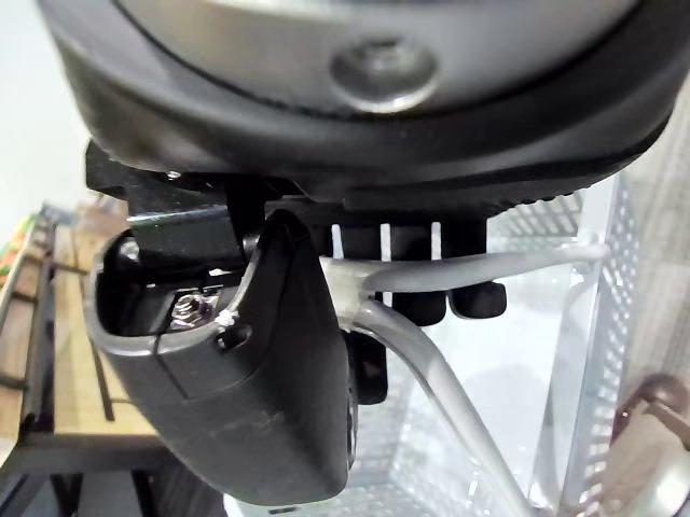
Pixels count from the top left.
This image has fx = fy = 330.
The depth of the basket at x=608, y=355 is 21.5 cm.
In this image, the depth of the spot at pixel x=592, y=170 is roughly 6.6 cm.
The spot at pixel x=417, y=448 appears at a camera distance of 39.4 cm.
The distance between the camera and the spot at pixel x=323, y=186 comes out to 6.3 cm.
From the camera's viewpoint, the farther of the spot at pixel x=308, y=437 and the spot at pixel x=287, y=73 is the spot at pixel x=308, y=437.
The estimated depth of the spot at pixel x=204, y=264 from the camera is 6.2 cm.
